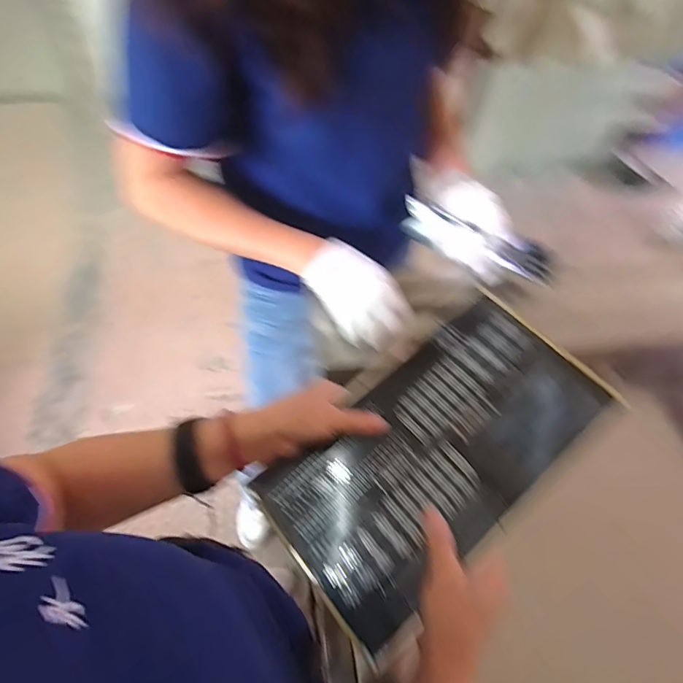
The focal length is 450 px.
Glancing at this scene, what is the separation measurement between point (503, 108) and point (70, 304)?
2.02 m

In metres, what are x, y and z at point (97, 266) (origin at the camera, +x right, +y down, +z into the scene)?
(-0.936, -0.287, 1.724)

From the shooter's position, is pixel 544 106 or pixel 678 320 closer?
pixel 678 320

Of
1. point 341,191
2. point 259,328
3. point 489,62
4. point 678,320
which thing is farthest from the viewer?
point 489,62

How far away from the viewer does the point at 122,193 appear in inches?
19.41

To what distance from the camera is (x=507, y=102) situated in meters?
2.04

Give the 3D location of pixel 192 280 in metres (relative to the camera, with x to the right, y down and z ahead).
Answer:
(-0.587, -0.240, 1.768)

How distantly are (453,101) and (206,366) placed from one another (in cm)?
157.4

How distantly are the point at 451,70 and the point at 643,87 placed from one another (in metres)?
0.85

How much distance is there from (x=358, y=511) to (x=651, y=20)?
2.48 metres

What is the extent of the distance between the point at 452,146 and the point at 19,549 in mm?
2247

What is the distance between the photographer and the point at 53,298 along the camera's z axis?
67.99 inches

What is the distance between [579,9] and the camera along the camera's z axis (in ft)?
6.02

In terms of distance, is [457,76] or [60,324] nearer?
[60,324]

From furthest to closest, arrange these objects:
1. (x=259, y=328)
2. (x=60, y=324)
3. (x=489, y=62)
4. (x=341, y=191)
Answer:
(x=489, y=62), (x=60, y=324), (x=259, y=328), (x=341, y=191)

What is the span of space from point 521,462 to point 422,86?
1.442 feet

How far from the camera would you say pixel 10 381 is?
1.60m

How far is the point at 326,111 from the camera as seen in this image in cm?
48.9

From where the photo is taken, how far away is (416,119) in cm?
56.8

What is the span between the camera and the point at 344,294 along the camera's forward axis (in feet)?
1.71

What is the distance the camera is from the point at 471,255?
0.61 meters

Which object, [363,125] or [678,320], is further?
[678,320]

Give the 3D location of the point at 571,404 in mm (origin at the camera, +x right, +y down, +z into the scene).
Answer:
(225, 62, 439)
